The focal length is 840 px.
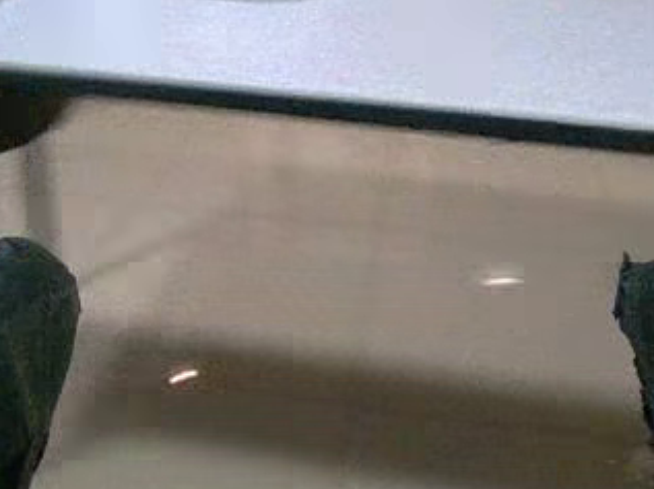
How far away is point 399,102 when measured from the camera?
1.567 feet

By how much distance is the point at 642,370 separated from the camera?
100 millimetres

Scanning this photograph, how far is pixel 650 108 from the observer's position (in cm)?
48.7

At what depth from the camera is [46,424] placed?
0.093m

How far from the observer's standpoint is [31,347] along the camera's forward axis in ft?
0.279

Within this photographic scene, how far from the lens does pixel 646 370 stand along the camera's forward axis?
3.87 inches
